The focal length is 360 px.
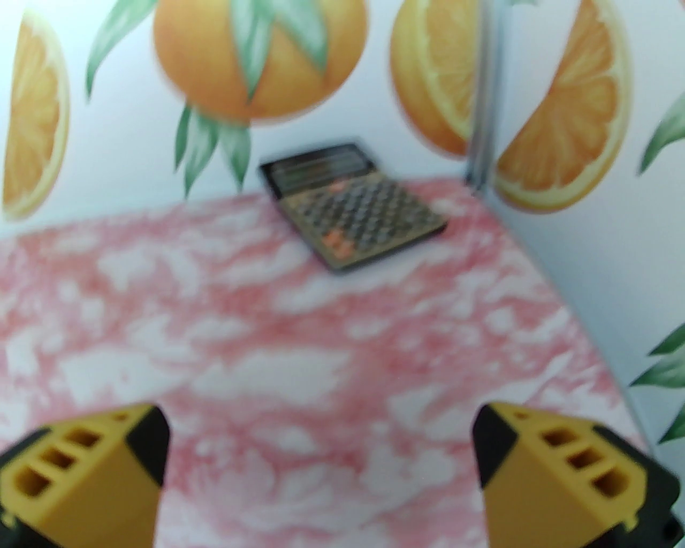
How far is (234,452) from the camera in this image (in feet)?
0.631

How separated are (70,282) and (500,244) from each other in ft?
1.554

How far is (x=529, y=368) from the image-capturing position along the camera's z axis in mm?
229

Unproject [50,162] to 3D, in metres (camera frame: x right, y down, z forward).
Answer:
(-0.412, -0.151, 0.396)

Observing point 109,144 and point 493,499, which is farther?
point 109,144

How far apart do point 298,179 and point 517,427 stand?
36.8 centimetres

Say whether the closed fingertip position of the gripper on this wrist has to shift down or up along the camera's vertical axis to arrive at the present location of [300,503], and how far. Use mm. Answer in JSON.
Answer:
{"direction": "down", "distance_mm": 88}

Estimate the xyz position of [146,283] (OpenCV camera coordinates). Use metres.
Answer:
(-0.171, 0.021, 0.315)

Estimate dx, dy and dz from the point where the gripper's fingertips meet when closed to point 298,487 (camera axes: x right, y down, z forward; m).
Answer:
(-0.017, 0.081, 0.085)

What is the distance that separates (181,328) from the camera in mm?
272

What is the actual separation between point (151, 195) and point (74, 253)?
14.9 centimetres

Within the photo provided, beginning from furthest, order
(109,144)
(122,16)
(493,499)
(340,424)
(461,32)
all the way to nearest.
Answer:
1. (109,144)
2. (461,32)
3. (122,16)
4. (340,424)
5. (493,499)

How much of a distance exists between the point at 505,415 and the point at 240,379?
196mm

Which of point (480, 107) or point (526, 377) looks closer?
point (526, 377)

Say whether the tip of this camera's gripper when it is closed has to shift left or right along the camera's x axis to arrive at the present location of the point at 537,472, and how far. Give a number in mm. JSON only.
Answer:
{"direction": "right", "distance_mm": 45}

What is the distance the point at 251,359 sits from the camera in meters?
0.251

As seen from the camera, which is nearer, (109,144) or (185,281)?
(185,281)

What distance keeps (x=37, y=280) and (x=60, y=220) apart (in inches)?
6.61

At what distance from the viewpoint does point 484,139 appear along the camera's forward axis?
454mm

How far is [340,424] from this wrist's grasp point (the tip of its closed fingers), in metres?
0.131

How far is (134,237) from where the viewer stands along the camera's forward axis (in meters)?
0.380

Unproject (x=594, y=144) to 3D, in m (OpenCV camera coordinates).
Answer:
(0.281, -0.122, 0.269)

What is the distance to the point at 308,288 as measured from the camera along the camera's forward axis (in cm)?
30.7

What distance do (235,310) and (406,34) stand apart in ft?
1.272

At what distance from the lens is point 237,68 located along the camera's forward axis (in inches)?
14.99

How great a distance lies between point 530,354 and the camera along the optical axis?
0.789 feet

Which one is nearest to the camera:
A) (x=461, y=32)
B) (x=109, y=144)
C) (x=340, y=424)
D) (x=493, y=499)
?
(x=493, y=499)
